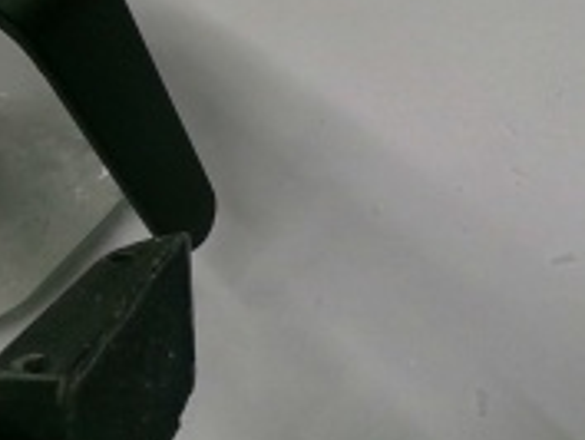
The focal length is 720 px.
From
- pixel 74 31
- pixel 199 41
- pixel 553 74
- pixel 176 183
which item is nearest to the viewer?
pixel 74 31

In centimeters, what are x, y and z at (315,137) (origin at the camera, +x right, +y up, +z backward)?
(0.6, 2.1, -18.5)

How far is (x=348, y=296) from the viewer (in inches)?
5.96

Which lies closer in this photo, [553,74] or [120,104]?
[120,104]

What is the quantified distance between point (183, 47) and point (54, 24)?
11.8 centimetres

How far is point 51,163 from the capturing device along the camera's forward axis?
154mm

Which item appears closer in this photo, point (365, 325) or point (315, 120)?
point (365, 325)

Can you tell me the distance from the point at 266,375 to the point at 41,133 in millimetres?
66

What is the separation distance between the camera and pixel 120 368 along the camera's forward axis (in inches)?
2.99

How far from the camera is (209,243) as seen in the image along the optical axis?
6.65 inches

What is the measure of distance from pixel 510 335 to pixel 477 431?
2.1cm

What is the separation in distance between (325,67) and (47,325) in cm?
14.3

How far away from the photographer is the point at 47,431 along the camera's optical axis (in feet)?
0.218

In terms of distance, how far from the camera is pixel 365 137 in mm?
182

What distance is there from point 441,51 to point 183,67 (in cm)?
7.5

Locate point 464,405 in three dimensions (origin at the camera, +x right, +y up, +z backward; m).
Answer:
(0.032, -0.034, -0.131)

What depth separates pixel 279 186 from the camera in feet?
0.577

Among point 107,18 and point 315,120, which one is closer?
point 107,18

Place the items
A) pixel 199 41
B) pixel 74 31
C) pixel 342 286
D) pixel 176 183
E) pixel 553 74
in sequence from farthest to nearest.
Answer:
pixel 199 41, pixel 553 74, pixel 342 286, pixel 176 183, pixel 74 31

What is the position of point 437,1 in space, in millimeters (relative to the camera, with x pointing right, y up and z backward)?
(45, 67, -216)

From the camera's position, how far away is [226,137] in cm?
19.2

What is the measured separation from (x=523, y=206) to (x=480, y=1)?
0.275 ft

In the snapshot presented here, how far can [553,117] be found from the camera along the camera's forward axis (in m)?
0.174
